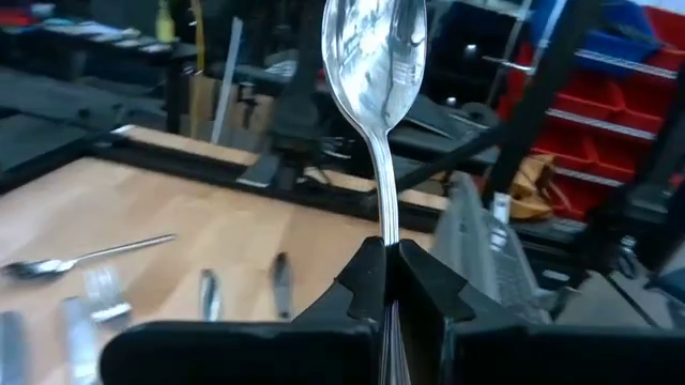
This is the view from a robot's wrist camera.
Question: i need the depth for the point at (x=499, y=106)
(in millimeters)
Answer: 2238 mm

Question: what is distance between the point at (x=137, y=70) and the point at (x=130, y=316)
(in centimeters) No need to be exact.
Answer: 282 cm

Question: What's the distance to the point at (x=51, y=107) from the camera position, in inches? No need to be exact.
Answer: 107 in

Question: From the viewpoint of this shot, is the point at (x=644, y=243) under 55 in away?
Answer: no

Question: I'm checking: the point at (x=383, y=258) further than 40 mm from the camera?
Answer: yes

